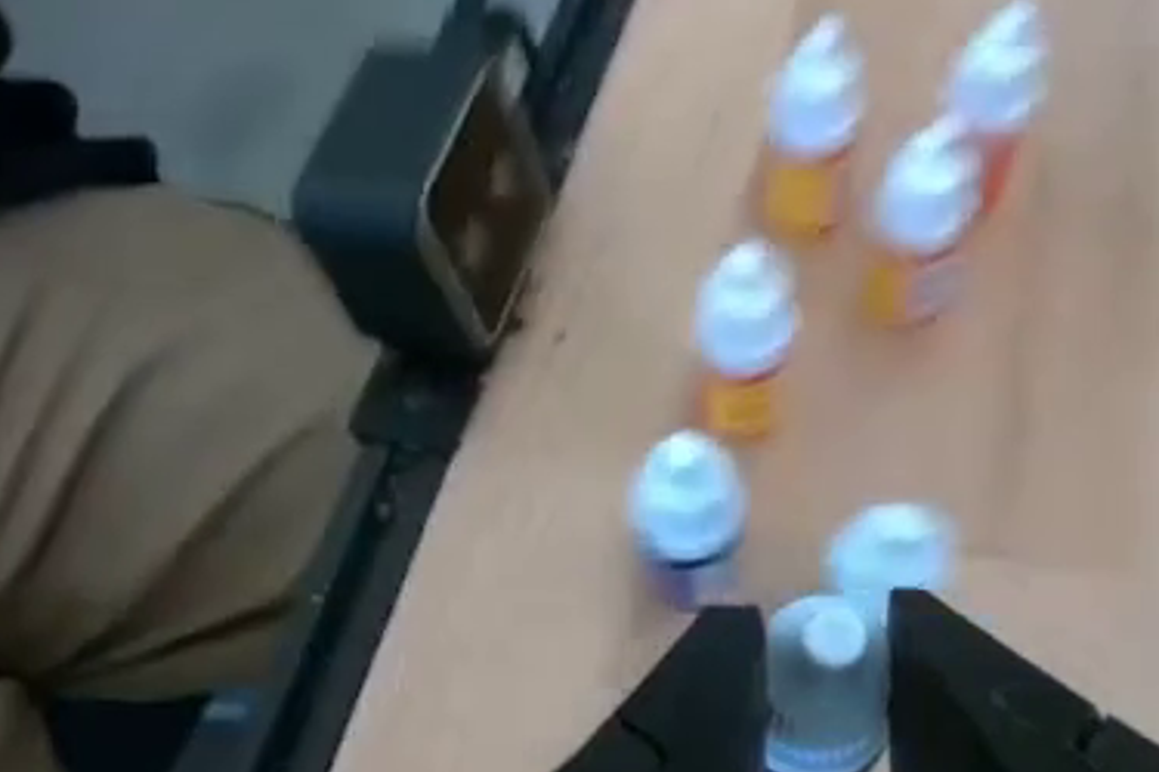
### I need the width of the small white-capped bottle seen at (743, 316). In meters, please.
0.018 meters

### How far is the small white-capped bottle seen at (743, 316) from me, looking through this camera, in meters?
Maybe 0.177 meters.

